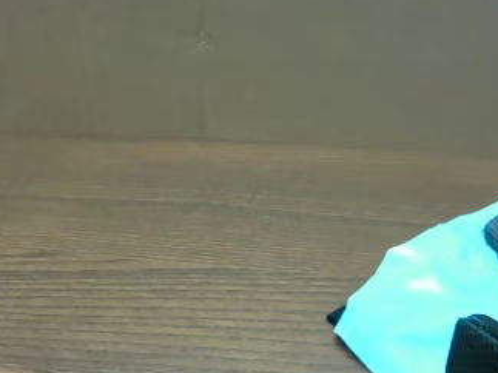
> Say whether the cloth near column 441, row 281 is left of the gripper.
No.
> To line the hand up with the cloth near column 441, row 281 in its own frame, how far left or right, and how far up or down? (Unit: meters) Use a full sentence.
To line the gripper up with the cloth near column 441, row 281 in its own frame, it should move 0.167 m to the right and 0.169 m down.
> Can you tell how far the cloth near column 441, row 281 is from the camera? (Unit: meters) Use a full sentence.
In camera coordinates, the cloth near column 441, row 281 has a depth of 0.373 m.
